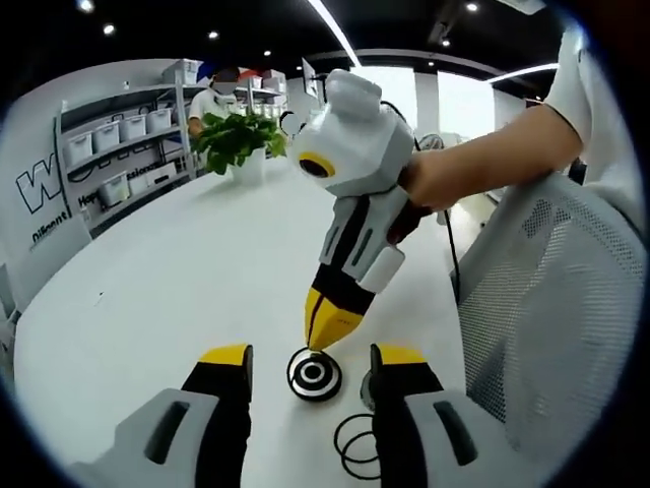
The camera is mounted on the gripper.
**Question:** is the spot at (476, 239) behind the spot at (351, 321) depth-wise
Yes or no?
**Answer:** yes

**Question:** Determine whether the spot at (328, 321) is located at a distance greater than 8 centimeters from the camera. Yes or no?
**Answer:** yes

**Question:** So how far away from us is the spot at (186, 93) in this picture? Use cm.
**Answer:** Roughly 180.2 centimeters from the viewpoint.

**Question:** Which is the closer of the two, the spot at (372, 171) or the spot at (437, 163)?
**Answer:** The spot at (372, 171) is in front.

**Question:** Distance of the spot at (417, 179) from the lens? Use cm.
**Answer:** About 14.4 centimeters.

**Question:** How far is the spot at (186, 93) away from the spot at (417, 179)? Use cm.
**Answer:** Close to 313.2 centimeters.

